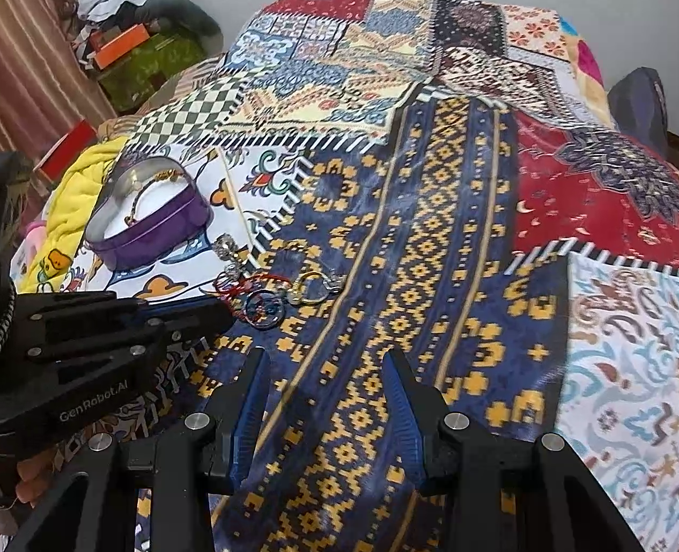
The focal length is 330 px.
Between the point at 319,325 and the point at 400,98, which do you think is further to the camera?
the point at 400,98

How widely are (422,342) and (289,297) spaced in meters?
0.08

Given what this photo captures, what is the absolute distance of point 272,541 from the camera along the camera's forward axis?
0.10 metres

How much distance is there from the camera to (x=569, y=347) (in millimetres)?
96

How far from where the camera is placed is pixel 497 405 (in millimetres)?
103

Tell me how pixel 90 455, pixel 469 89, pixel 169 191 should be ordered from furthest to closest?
1. pixel 469 89
2. pixel 169 191
3. pixel 90 455

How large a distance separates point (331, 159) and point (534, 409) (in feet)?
0.67

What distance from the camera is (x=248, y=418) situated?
3.08 inches

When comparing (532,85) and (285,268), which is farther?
(532,85)

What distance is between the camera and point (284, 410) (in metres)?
0.14

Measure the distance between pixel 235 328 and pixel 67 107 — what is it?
6.427 ft

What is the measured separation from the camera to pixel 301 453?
0.13 m

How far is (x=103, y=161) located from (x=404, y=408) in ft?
2.10

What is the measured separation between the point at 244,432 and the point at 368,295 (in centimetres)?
11.9

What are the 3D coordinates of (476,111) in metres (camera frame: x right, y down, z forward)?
(0.104, -0.123, 0.212)

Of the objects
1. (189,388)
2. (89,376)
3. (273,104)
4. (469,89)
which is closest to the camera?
(89,376)

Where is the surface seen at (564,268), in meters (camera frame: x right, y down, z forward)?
(0.099, -0.003, 0.121)

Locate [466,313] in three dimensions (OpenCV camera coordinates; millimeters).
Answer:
(59, 17, 146)

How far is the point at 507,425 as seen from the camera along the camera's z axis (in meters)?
0.10

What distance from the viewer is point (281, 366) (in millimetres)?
154

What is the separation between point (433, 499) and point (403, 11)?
0.75 m

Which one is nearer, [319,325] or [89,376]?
[89,376]

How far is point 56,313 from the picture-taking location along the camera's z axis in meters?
0.12
